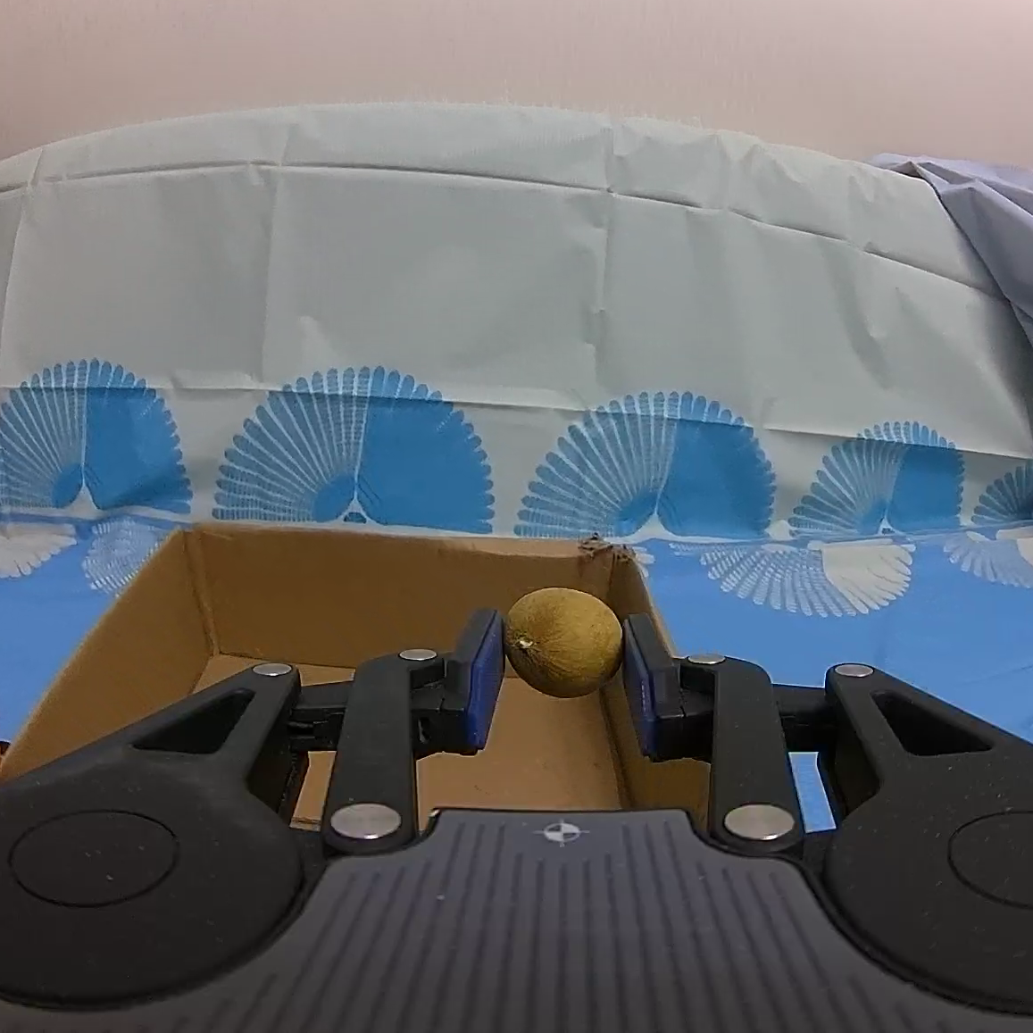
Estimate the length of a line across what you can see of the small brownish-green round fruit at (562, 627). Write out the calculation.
Actual size: about 2.2 cm
Endpoints: (562, 587), (562, 698)
Size in pixels = 698 - 587 = 111 px
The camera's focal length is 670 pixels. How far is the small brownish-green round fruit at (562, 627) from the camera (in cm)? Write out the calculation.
Distance from the camera = focal length * actual size / size in pixels = 670 * 2.2 / 111 = 13.3 cm
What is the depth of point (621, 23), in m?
0.698
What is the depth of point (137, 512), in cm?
58.3
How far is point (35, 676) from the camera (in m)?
0.377
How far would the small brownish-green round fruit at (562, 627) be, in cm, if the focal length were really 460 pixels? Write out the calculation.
Distance from the camera = focal length * actual size / size in pixels = 460 * 2.2 / 111 = 9.1 cm
